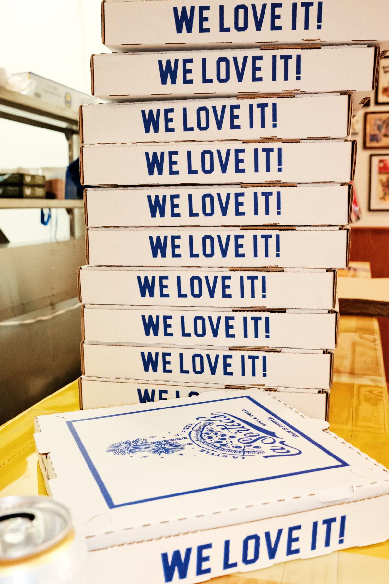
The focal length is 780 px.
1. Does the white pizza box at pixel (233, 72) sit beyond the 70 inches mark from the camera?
no
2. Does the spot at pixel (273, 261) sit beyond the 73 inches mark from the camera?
no
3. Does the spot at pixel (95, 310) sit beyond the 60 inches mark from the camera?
no
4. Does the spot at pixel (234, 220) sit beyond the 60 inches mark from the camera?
no
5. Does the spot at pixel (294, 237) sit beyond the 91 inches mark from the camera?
no
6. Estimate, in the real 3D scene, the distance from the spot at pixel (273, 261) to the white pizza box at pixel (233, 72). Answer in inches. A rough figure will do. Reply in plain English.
Roughly 9 inches in a straight line.
